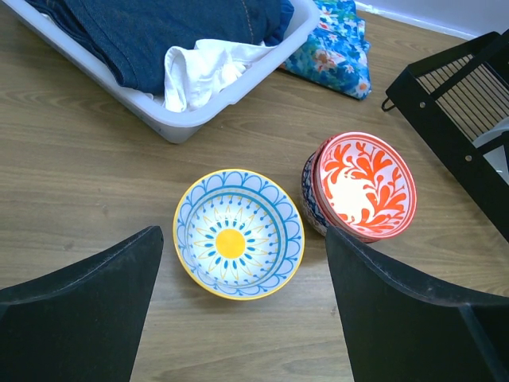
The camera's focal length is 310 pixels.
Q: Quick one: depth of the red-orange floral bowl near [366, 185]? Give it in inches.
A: 14.1 inches
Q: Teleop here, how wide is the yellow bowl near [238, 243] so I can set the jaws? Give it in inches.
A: 4.7 inches
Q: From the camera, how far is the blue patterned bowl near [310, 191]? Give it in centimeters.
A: 30.6 centimeters
